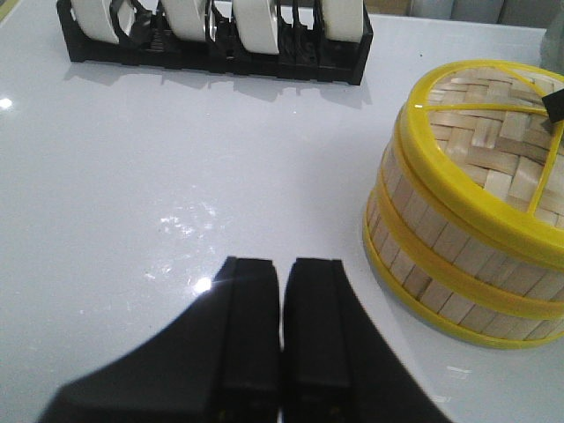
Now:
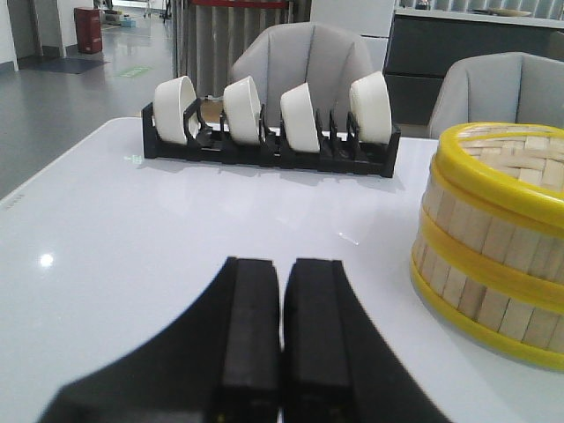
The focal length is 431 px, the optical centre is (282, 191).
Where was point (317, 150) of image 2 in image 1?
[276, 52]
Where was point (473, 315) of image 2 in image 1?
[416, 295]
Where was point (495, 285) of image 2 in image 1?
[441, 279]
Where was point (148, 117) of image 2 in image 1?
[65, 9]
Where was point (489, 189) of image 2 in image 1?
[449, 195]
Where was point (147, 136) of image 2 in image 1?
[69, 32]
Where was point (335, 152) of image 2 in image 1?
[297, 54]
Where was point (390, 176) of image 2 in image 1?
[358, 84]
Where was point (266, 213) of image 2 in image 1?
[215, 147]
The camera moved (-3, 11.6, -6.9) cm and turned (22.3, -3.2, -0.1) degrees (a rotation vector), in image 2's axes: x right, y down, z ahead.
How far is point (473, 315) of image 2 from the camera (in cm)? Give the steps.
Same point in image 1: (416, 295)
Lens distortion: small
With the camera's turn undone = (416, 295) rotated by (-22.3, 3.2, 0.1) degrees = (473, 508)
Parallax in y = 508 - 315 = 193 px
Pixels from centre = 508 - 191 = 317 px
Depth = (focal length * move down - pixels from centre * move ahead) / parallax = (431 * 11.6 - 317 * (-6.9)) / 193 = (4999.6 - (-2187.3)) / 193 = 7186.9 / 193 = 37.2 cm
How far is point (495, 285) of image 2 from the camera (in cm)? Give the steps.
Same point in image 1: (441, 279)
Lens distortion: small
With the camera's turn undone = (441, 279) rotated by (-22.3, 3.2, 0.1) degrees = (501, 486)
Parallax in y = 486 - 285 = 201 px
Pixels from centre = 486 - 191 = 295 px
Depth = (focal length * move down - pixels from centre * move ahead) / parallax = (431 * 11.6 - 295 * (-6.9)) / 201 = (4999.6 - (-2035.5)) / 201 = 7035.1 / 201 = 35.0 cm
